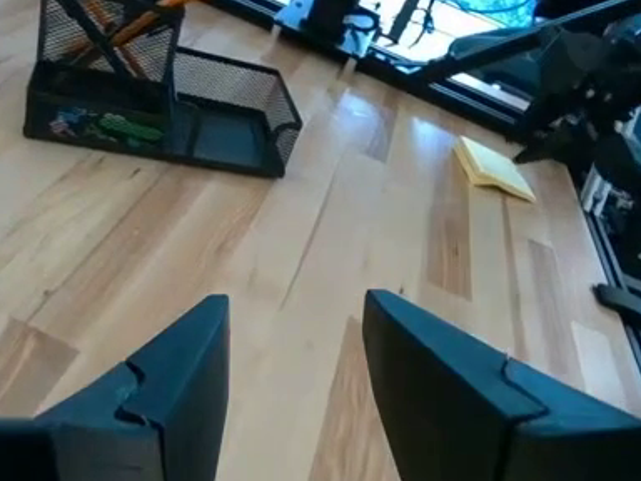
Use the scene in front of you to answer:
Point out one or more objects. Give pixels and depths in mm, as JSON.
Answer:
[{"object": "green block", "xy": [109, 127], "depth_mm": 393}]

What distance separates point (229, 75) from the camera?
1.577ft

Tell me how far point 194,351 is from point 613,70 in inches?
20.14

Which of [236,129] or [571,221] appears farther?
[571,221]

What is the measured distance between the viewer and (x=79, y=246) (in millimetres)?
318

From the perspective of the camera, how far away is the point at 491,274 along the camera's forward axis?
47.6 cm

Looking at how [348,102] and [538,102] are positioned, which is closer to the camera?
[538,102]

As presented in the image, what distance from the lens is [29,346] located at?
0.258 m

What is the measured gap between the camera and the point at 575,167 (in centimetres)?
73.0

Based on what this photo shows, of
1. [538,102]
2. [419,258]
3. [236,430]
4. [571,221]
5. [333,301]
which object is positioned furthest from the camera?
[571,221]

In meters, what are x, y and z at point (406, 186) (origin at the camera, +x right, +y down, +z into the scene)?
(0.081, -0.053, 0.536)

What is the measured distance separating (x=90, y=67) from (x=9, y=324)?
8.62 inches

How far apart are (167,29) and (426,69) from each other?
41.5 centimetres

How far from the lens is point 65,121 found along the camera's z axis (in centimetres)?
37.7

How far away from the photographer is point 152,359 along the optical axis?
7.3 centimetres

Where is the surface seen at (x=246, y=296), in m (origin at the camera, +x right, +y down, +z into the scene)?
(-0.048, 0.036, 0.344)

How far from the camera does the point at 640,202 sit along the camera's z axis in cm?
76.2

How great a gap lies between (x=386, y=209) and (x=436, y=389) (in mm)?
415
